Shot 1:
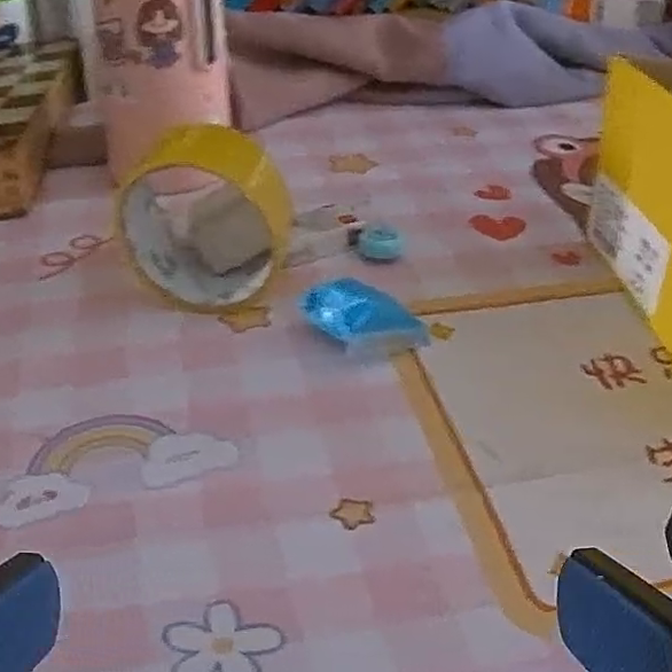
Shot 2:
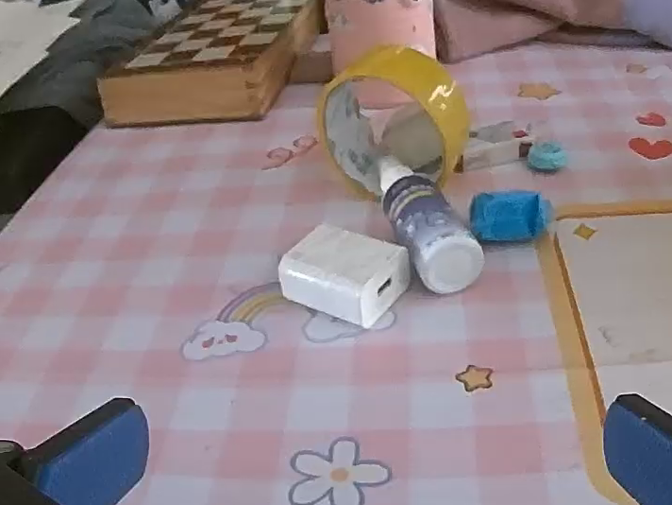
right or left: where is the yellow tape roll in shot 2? Right
